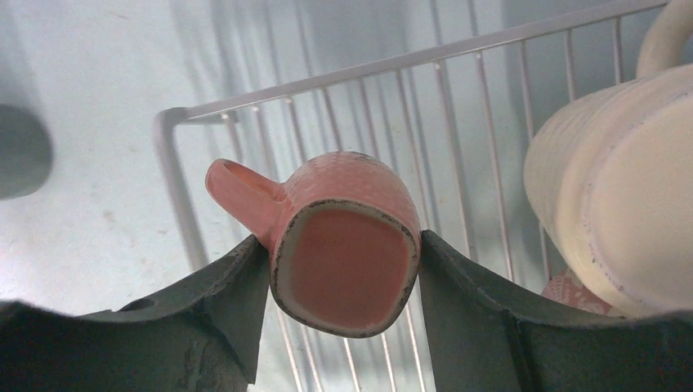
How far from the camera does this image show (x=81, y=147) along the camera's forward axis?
1.032 feet

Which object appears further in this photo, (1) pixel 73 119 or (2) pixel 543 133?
(1) pixel 73 119

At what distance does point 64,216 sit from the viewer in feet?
1.094

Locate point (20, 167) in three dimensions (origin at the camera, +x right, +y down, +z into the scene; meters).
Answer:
(-0.278, -0.024, 0.294)

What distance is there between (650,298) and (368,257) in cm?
11.0

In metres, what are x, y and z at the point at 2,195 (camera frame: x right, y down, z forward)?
(-0.295, -0.001, 0.297)

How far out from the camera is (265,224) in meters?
0.125

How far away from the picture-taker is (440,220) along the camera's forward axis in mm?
271

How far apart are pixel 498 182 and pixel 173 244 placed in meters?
0.281

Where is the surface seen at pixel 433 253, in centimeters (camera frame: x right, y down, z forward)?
(2.9, 2.0, 12.1)

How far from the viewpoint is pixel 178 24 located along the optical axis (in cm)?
27.6

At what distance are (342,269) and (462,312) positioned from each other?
4.2cm

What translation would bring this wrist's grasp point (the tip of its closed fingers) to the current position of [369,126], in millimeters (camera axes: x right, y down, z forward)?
(17, -69, 115)

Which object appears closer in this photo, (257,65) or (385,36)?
(385,36)

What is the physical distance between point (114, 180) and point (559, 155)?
34.4cm

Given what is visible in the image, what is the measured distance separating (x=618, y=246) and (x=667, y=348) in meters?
0.115

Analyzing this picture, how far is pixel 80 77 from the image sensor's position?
300mm

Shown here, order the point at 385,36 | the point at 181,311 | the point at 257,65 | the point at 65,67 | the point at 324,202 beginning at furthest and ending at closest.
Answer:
the point at 65,67 → the point at 257,65 → the point at 385,36 → the point at 324,202 → the point at 181,311

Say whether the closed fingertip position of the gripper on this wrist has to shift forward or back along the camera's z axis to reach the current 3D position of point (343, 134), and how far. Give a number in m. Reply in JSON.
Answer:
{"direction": "forward", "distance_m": 0.121}

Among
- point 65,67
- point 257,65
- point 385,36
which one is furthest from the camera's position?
point 65,67

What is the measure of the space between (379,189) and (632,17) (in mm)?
224

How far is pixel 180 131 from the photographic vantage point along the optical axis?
0.965ft

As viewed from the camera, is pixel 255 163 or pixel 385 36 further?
pixel 255 163

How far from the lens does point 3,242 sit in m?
0.354

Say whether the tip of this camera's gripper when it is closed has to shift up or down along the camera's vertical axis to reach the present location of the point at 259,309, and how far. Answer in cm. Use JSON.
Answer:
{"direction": "down", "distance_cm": 2.2}

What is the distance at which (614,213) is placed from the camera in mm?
128

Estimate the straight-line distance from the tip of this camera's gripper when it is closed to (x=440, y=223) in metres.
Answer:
0.141
